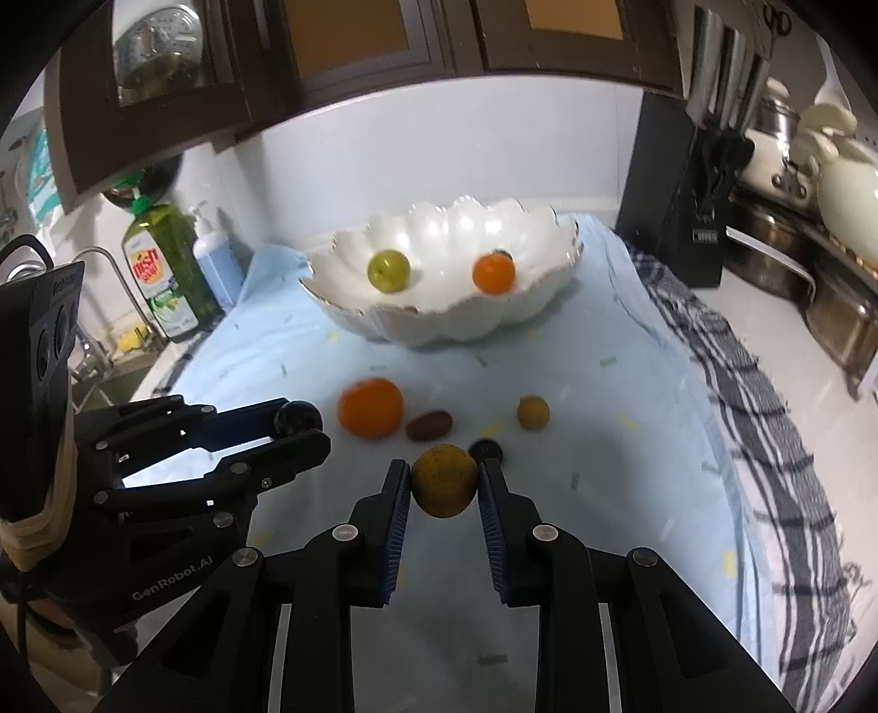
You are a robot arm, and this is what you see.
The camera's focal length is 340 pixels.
Of the dull yellow-orange round fruit at pixel (443, 471) and the small orange fruit at pixel (370, 407), the camera is closer to the dull yellow-orange round fruit.
Measured across, the small orange fruit at pixel (370, 407) comes to 5 cm.
The span of the green fruit at pixel (388, 271) from edge to edge is 5 cm.
